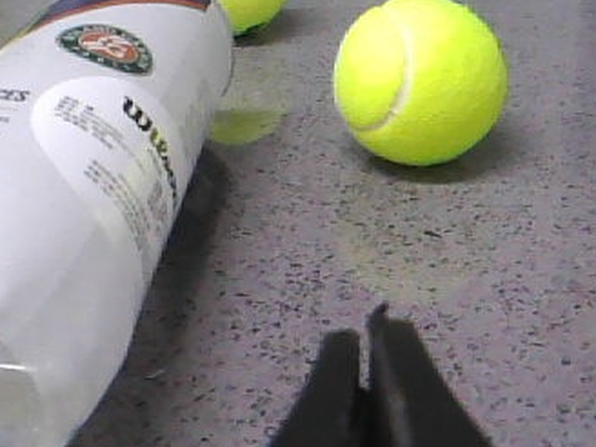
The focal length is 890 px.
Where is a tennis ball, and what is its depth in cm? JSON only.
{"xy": [422, 77], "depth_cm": 32.0}
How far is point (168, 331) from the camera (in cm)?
25.7
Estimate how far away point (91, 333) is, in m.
0.191
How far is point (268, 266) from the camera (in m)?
0.287
